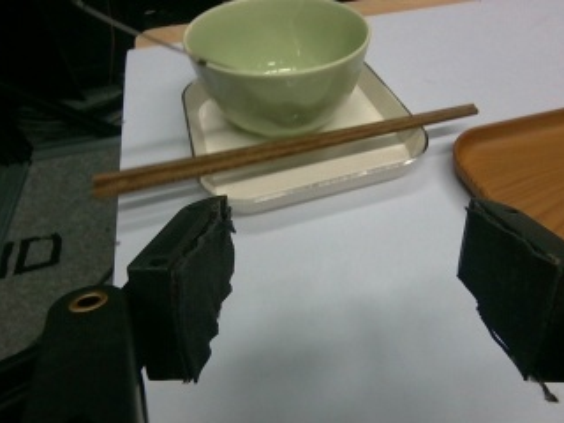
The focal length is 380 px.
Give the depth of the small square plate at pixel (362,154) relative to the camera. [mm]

Approximately 261 millimetres.

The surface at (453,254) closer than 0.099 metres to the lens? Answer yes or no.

No.

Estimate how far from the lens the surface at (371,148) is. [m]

Close to 0.264 metres.

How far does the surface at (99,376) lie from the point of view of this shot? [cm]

The surface at (99,376) sits about 5.3 centimetres away.

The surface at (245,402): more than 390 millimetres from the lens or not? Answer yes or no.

No.

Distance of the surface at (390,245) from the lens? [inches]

Its depth is about 8.3 inches.

